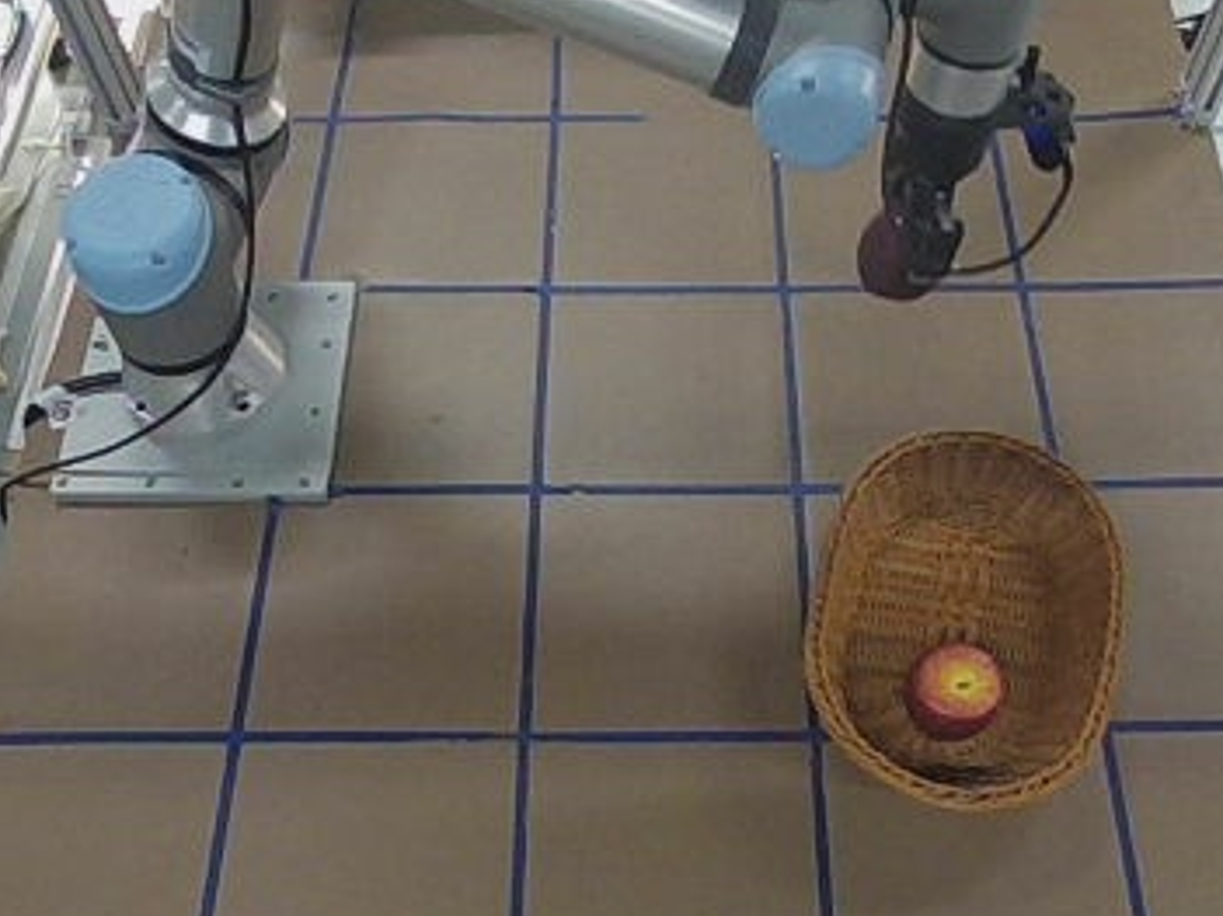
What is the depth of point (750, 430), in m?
1.217
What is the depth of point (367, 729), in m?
1.068
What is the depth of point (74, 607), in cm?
112.3
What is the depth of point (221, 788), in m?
1.043
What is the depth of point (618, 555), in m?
1.150
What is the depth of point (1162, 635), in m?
1.105
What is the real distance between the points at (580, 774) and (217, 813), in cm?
29.2
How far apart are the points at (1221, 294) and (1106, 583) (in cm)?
42.1
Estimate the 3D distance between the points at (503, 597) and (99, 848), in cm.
38.0
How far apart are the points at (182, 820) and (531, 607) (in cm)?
33.0
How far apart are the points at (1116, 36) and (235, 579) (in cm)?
115.2
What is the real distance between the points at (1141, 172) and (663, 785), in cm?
85.5
